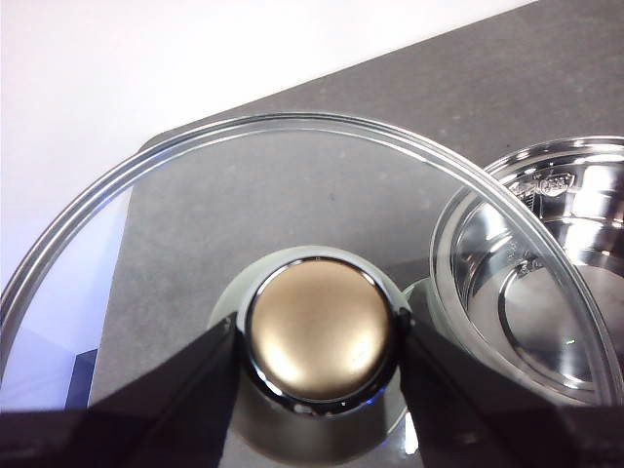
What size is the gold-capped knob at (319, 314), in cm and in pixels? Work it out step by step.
True span ≈ 3.5 cm
Edges: (319, 259), (319, 400)
Apparent span = 400 − 259 = 141 px
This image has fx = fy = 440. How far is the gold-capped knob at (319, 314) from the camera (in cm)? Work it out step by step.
Depth = focal length × true span / apparent span = 440 × 3.5 / 141 = 10.9 cm
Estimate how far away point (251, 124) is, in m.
0.178
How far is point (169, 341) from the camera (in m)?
0.567
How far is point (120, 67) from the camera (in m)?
0.738
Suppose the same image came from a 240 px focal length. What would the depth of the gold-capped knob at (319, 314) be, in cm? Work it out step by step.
Depth = focal length × true span / apparent span = 240 × 3.5 / 141 = 6.0 cm
